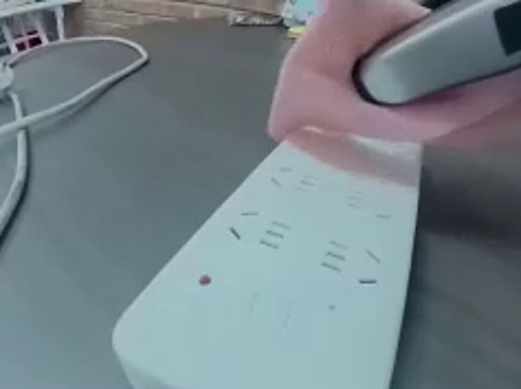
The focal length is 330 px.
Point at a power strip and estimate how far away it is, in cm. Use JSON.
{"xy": [267, 328], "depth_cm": 10.2}
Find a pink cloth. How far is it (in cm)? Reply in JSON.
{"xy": [315, 93], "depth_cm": 14.3}
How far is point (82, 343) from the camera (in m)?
0.119
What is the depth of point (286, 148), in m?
0.185
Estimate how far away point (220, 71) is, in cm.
38.7
